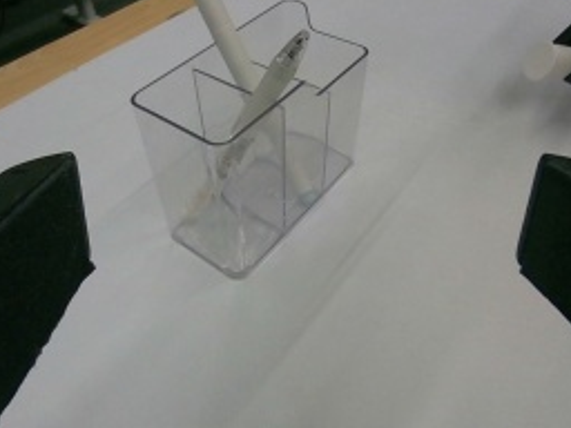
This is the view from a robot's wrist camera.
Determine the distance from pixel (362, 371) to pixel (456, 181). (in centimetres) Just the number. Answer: 15.0
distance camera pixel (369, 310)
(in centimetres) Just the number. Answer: 26.1
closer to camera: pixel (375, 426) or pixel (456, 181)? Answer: pixel (375, 426)
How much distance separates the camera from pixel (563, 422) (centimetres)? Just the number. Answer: 22.2
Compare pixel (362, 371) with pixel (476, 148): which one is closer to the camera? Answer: pixel (362, 371)
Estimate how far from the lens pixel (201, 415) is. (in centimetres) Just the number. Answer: 22.5
